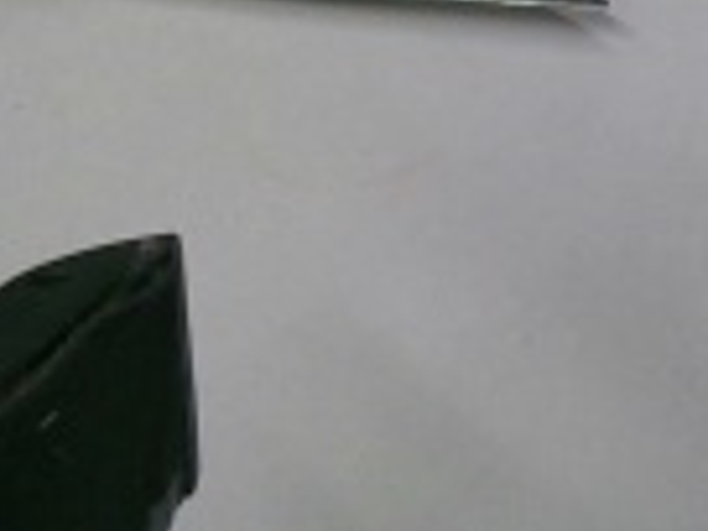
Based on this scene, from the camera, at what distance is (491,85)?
7.34 inches

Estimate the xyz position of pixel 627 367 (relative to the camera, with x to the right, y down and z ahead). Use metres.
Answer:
(0.036, 0.014, 0.148)

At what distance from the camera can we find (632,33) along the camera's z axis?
18.7cm

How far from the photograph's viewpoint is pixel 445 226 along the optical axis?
0.560 feet

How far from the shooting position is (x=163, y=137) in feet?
0.64

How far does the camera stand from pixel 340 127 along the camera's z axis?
0.619 feet

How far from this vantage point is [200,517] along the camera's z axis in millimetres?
151

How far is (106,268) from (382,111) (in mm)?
110

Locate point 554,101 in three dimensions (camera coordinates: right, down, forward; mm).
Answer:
(33, -27, 181)

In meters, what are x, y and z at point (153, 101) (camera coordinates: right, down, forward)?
(-0.033, -0.028, 0.203)

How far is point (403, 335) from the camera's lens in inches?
6.31

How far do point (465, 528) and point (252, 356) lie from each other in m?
0.04

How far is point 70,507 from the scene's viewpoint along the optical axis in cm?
7.5

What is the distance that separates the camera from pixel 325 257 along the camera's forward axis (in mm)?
172
